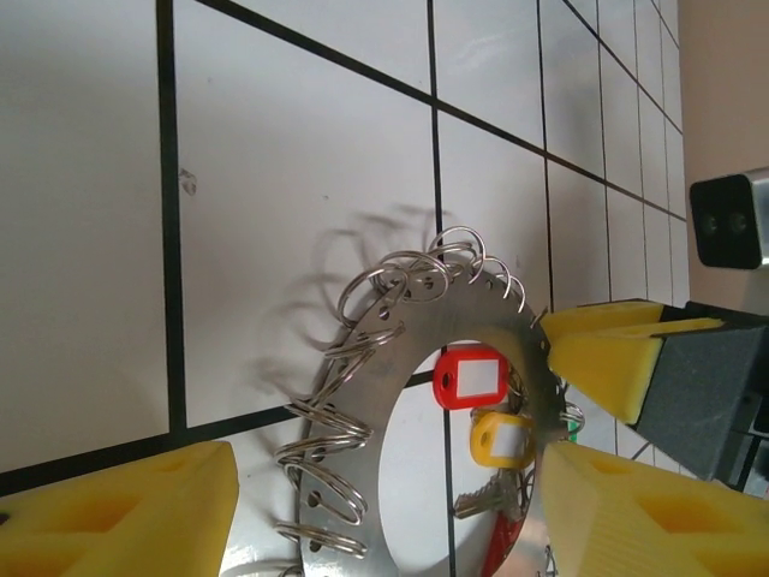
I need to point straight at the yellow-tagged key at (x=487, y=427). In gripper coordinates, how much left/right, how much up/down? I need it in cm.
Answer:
Right by 4.0 cm, then down by 6.1 cm.
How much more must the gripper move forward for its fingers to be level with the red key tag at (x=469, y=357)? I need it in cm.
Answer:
8.2 cm.
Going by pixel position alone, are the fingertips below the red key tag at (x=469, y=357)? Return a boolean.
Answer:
True.
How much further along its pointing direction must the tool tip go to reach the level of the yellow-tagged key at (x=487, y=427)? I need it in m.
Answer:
0.077 m.
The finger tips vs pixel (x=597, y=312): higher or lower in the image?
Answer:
Lower.
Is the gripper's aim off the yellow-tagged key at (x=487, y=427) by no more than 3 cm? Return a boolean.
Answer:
False
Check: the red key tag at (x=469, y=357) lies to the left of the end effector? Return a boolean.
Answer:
False
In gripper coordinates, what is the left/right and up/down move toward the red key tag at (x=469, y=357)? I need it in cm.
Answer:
Right by 3.1 cm, then down by 3.1 cm.
